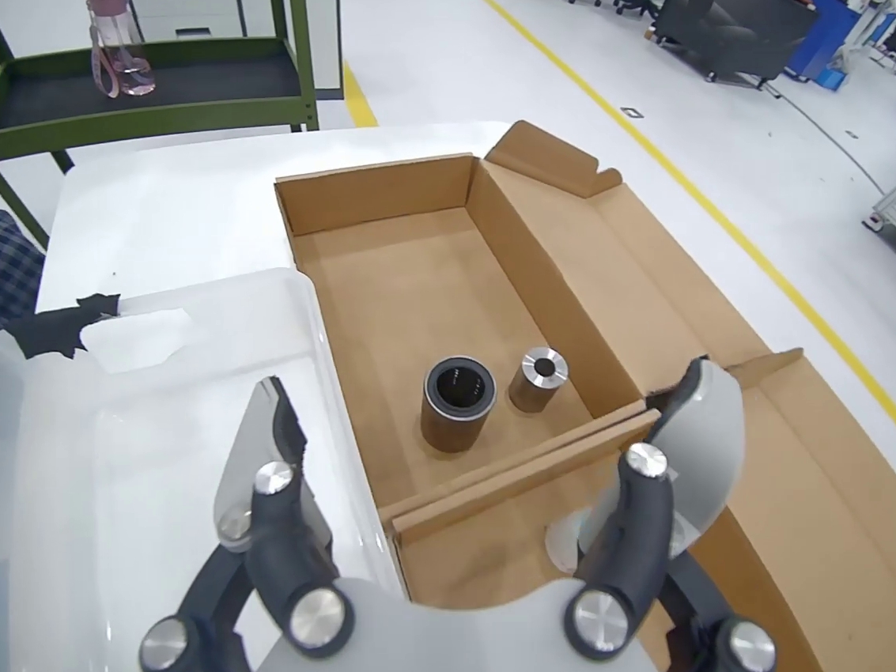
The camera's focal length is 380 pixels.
Tell me how far it is between the steel bushing @ (x=542, y=380) and the dark sleeve @ (x=454, y=409). Measure in centimetres. A rough figure will do.
=> approx. 8 cm
How wide do my fingers need to spread to hold the steel bushing, in centimetres? A rough figure will do.
=> approx. 4 cm
Which has the larger distance to the camera, the steel bushing or the dark sleeve?
=> the steel bushing
Figure out the length of the steel bushing. Measure in centimetres. A rough figure will do.
=> approx. 6 cm
